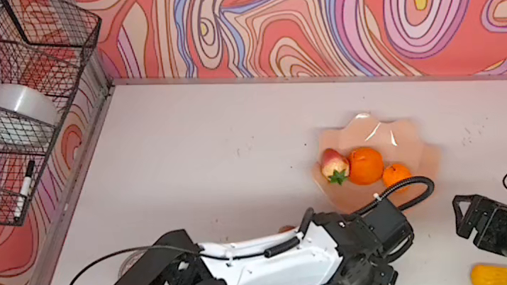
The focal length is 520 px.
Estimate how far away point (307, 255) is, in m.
0.578
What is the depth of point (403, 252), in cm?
78.7
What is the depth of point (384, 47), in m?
1.224
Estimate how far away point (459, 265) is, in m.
0.934
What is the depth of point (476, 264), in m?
0.930
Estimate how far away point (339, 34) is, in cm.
118.8
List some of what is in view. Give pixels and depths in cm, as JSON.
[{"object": "red yellow fake strawberry", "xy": [333, 166], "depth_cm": 99.0}]
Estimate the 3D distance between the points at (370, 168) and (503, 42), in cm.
47.6
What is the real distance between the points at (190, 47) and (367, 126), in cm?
45.8
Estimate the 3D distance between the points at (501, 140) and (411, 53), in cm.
29.0
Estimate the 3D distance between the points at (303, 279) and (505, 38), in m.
0.837
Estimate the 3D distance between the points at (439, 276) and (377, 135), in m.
0.313
